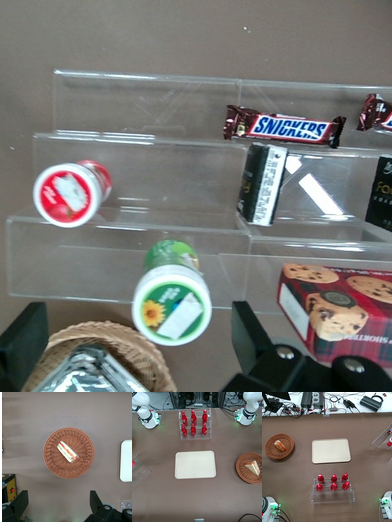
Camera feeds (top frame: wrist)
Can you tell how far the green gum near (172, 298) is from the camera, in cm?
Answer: 22 cm
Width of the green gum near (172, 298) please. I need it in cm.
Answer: 5 cm
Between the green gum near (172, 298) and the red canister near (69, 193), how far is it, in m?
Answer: 0.12 m
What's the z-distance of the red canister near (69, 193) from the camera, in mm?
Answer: 266 mm
